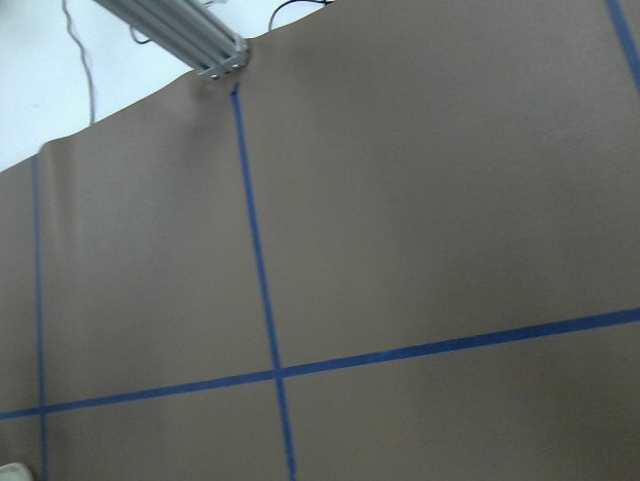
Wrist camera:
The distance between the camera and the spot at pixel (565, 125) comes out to 41.6 cm.
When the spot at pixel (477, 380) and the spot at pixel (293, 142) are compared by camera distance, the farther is the spot at pixel (293, 142).
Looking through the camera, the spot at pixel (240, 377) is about 52.8 cm away.
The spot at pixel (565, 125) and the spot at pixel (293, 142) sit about 27.6 cm from each other.
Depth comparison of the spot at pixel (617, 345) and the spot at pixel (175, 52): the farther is the spot at pixel (175, 52).
